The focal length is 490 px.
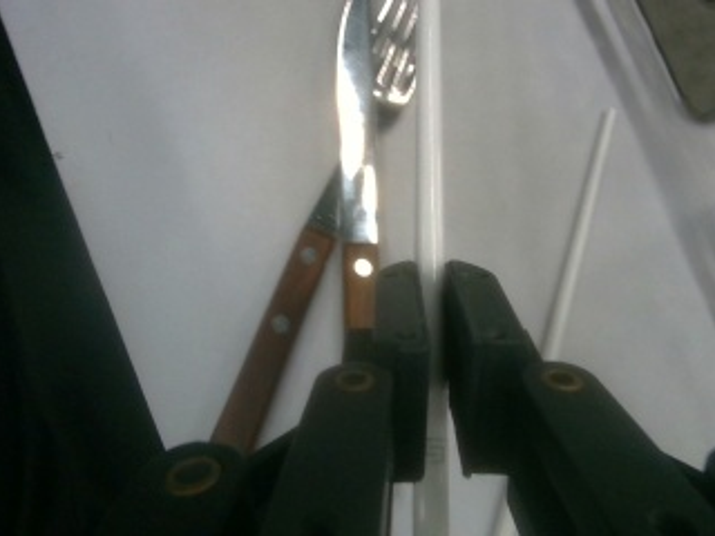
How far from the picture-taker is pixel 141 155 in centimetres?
19.1

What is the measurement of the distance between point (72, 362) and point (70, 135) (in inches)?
3.66

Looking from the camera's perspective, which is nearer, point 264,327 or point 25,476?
point 264,327

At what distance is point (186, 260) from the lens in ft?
0.618

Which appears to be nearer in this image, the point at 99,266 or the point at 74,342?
the point at 99,266

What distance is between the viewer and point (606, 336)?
187 millimetres

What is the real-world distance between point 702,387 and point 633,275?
0.053 metres

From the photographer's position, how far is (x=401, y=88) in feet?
0.628

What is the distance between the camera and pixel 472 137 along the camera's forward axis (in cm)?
19.4

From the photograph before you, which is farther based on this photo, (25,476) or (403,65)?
(25,476)

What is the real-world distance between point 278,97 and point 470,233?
0.093 meters

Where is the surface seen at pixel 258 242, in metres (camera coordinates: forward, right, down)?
(0.189, -0.038, -0.010)

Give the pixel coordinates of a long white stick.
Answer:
(430, 168)

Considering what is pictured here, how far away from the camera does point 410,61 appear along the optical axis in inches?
7.54

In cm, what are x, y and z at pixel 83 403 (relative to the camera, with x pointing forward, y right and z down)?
(21.4, -11.6, 5.8)

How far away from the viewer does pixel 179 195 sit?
19.0 centimetres

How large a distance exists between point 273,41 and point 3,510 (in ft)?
0.764

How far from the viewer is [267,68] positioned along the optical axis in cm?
19.5
